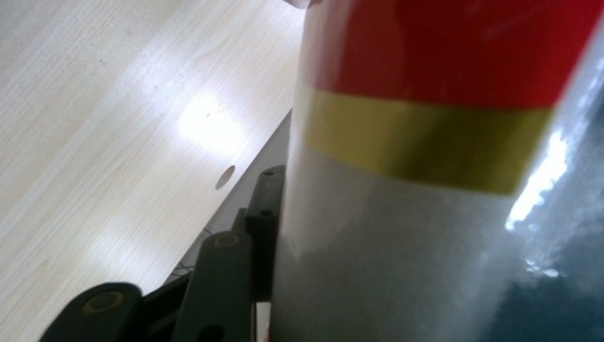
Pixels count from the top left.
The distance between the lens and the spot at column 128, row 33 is 0.18 m.
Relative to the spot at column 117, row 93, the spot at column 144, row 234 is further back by 0.17 m.
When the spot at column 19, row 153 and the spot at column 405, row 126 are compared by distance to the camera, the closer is the spot at column 405, row 126.
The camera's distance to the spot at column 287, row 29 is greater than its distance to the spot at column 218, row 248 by 0.28 m.
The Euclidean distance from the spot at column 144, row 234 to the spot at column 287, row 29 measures 0.30 m.
